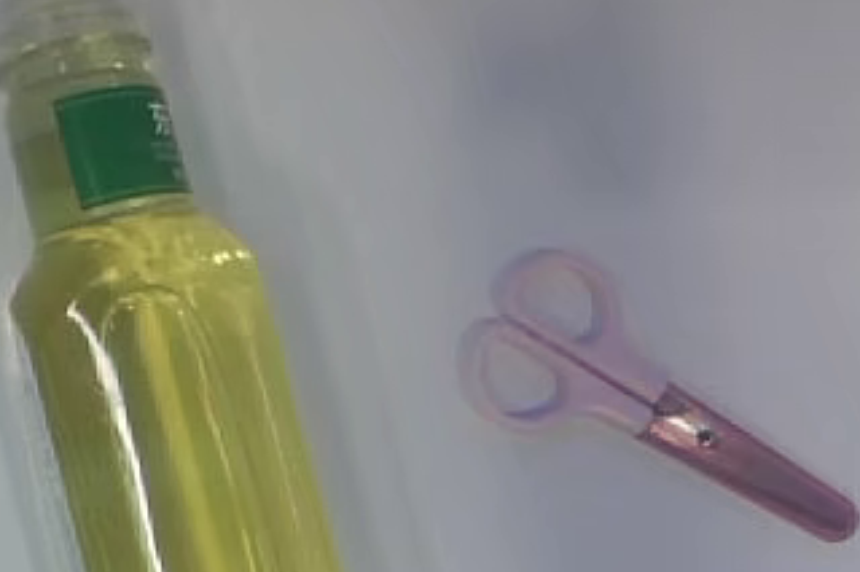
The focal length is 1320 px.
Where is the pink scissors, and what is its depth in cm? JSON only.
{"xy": [597, 379], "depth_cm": 37.5}
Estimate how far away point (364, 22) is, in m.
0.375
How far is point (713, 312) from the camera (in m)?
0.383
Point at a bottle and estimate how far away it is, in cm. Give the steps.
Location: (138, 304)
Endpoints: (48, 427), (284, 364)
Size in pixels = √((284 − 48)² + (427 − 364)²) = 244 px
True size ≈ 6.0 cm
Depth = focal length × true size / size in pixels = 1320 × 6.0 / 244 = 32.5 cm
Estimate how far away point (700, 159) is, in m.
0.386
